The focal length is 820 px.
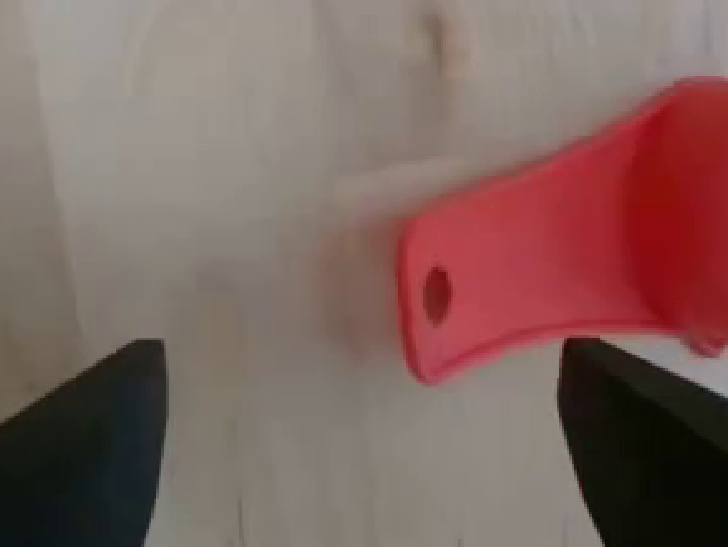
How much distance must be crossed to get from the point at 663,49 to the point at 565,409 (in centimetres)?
11.9

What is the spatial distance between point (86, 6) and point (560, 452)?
0.14 m

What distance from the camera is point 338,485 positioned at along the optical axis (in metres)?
0.15

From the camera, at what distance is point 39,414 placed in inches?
3.11

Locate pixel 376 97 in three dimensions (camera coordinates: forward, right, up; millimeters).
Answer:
(148, 2, 32)

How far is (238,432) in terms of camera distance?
138mm

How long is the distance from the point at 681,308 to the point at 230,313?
98 millimetres

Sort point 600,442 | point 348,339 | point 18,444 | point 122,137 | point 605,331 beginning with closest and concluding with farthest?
1. point 18,444
2. point 600,442
3. point 122,137
4. point 348,339
5. point 605,331

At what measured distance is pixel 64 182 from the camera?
0.12 meters

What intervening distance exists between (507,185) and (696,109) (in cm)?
4.7

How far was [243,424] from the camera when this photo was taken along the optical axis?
0.14 metres

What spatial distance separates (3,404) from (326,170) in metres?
0.07

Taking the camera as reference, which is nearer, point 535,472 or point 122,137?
point 122,137

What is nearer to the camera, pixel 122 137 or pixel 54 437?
pixel 54 437

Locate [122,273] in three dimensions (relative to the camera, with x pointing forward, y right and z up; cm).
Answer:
(12.2, -3.7, 0.0)

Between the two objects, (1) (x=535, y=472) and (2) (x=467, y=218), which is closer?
(2) (x=467, y=218)

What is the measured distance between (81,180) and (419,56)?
68 mm

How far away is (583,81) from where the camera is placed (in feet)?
0.59

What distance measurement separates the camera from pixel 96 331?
121mm

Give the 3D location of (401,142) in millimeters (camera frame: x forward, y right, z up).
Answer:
(153, 7, 24)

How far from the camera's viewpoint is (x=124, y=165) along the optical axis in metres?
0.12

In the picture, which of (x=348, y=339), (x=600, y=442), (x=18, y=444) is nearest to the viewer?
(x=18, y=444)

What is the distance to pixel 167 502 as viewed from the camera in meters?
0.13
